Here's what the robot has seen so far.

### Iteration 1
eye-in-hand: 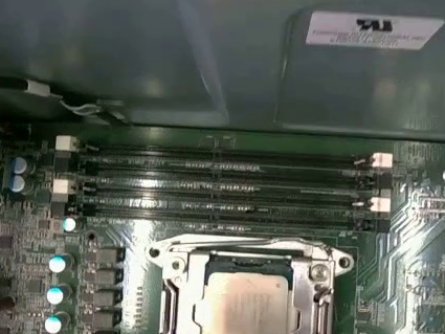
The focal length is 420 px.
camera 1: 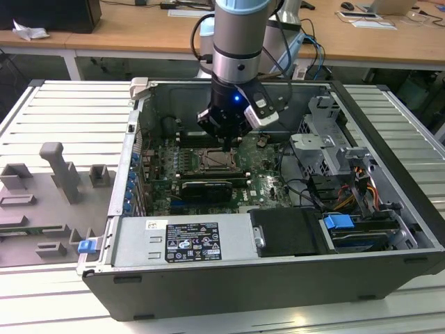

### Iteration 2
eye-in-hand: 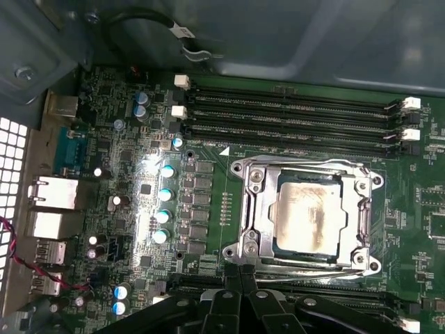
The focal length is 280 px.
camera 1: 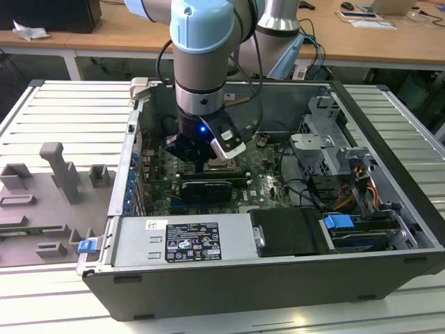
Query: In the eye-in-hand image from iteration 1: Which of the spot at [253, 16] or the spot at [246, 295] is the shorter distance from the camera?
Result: spot at [253, 16]
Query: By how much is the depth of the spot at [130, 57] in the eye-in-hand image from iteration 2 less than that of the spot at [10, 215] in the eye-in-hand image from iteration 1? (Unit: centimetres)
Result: 4.0
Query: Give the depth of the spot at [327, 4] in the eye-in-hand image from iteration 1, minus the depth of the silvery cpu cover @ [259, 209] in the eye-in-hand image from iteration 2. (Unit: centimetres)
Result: -8.6
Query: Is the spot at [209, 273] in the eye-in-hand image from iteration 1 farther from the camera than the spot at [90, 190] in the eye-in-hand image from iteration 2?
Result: yep
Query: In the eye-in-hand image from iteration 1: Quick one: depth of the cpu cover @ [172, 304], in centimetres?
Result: 19.8
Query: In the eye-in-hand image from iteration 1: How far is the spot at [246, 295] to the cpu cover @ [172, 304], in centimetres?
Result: 3.6
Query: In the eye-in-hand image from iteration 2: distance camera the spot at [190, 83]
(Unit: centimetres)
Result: 17.5
